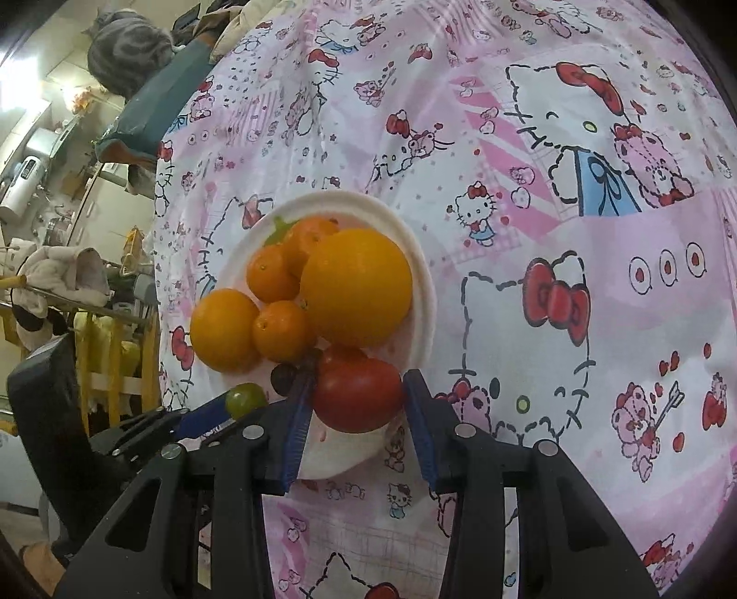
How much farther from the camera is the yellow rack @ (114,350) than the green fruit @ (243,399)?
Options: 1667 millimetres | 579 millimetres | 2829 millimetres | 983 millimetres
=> 983 millimetres
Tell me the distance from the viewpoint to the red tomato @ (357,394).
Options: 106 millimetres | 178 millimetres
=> 106 millimetres
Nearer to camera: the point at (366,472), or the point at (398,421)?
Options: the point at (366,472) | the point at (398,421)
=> the point at (398,421)
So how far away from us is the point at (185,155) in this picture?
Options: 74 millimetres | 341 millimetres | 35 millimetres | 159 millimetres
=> 341 millimetres
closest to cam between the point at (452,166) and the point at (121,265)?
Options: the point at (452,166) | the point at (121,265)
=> the point at (452,166)
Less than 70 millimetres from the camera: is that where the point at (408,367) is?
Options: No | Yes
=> No
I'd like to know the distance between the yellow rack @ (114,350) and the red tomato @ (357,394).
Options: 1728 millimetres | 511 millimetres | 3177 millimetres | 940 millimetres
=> 1728 millimetres
